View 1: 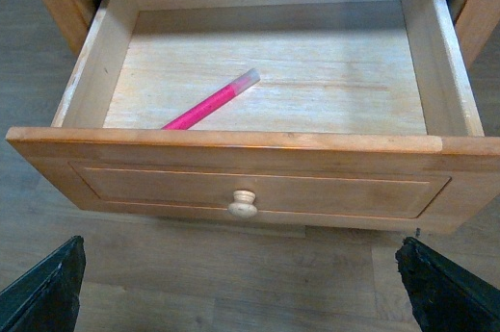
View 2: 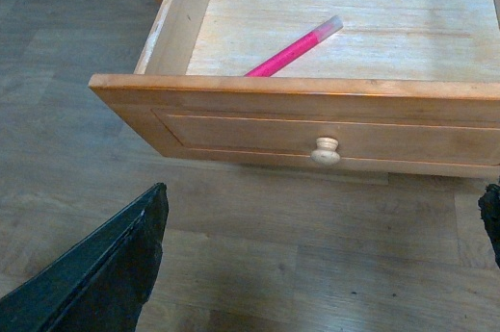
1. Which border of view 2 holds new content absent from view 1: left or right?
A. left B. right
A. left
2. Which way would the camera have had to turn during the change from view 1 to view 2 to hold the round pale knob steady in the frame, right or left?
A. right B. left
A. right
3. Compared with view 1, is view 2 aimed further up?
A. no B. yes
A. no
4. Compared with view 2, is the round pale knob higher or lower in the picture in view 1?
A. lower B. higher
A. lower
